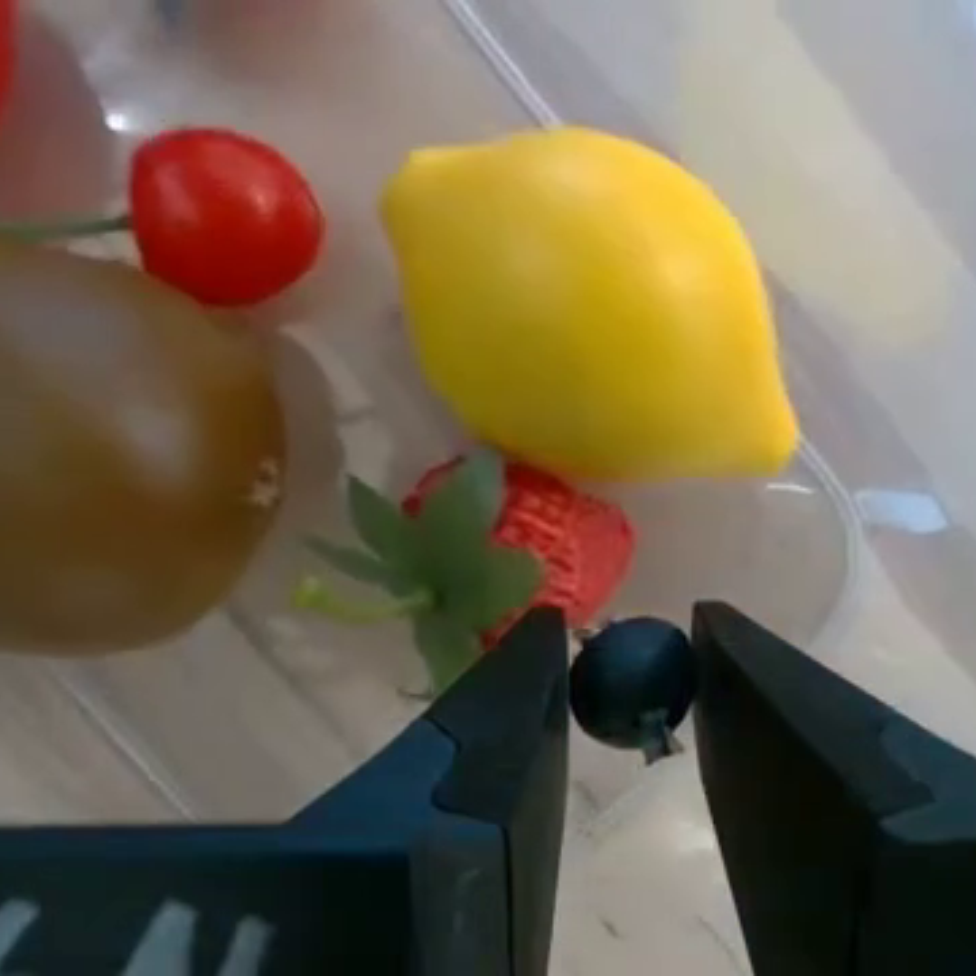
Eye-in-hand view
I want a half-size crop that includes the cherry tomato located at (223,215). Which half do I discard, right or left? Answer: right
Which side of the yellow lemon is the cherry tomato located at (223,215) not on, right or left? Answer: right
